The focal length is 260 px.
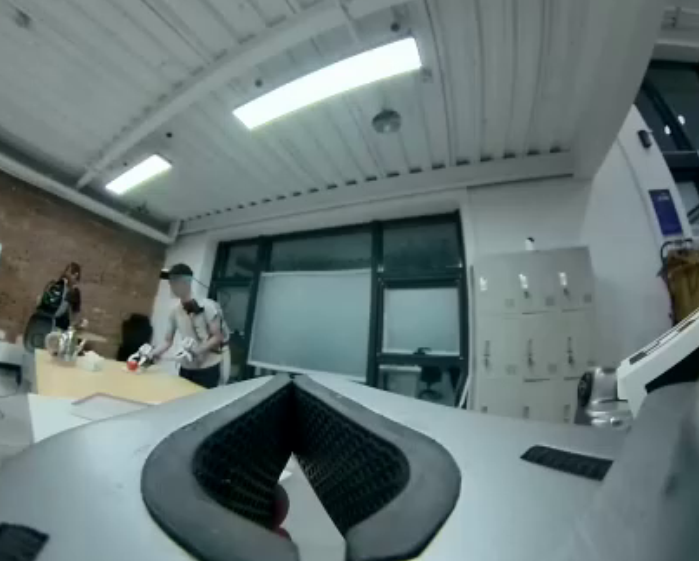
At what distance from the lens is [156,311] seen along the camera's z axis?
358.9 cm

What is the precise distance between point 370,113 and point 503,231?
1602 millimetres

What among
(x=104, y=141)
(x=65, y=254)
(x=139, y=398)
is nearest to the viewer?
(x=139, y=398)

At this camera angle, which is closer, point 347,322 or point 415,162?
point 415,162

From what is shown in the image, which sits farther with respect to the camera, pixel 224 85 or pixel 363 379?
pixel 363 379

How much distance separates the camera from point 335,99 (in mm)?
1694

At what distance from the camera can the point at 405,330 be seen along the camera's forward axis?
276.4cm

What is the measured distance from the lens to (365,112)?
5.987 feet

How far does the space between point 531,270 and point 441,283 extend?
40.71 inches

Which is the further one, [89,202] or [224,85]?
[89,202]

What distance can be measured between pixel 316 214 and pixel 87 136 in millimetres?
2771

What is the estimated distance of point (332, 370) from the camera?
2912 millimetres

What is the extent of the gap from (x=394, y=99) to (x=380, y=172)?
3.086 ft

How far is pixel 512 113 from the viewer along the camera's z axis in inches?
69.46

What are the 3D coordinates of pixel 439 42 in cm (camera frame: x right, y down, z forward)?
(63.6, -140.8, 124.1)

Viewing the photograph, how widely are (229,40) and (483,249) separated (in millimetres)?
2609

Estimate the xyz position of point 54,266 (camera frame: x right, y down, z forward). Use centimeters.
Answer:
(-379.3, -4.5, 211.5)

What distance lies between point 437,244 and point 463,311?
0.777 metres

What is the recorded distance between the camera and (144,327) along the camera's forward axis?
10.983ft

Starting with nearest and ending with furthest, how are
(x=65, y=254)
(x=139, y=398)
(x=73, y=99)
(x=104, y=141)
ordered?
(x=139, y=398) < (x=73, y=99) < (x=104, y=141) < (x=65, y=254)

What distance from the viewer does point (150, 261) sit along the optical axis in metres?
3.576

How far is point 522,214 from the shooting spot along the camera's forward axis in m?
2.321

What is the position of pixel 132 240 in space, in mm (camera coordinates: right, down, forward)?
(-3428, -566, 3259)
